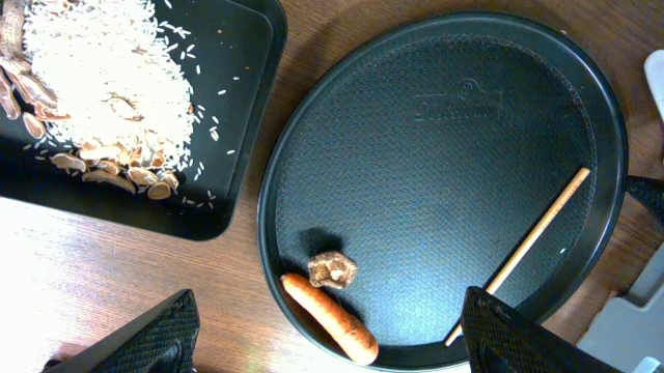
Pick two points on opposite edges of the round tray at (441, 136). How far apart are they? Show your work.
Real span ≈ 36.1 cm
Edges: (268, 280), (613, 96)
Span in the image = √((613 − 268)² + (280 − 96)²) = 391 px
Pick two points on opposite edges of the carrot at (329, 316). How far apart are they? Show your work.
Real span ≈ 2.5 cm
Edges: (321, 324), (340, 306)
Span in the image = √((340 − 321)² + (324 − 306)²) = 26 px
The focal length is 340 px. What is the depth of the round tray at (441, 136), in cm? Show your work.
Distance = focal length × real span / span in the image = 340 × 36.1 / 391 = 31.4 cm
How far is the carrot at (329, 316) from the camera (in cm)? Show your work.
Distance = focal length × real span / span in the image = 340 × 2.5 / 26 = 32.7 cm
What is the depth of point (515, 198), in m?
0.340
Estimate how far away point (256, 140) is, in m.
0.285
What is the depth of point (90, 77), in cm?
24.0
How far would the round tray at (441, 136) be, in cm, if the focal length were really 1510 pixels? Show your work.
Distance = focal length × real span / span in the image = 1510 × 36.1 / 391 = 139.4 cm
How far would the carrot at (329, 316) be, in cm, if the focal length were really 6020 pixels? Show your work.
Distance = focal length × real span / span in the image = 6020 × 2.5 / 26 = 578.8 cm
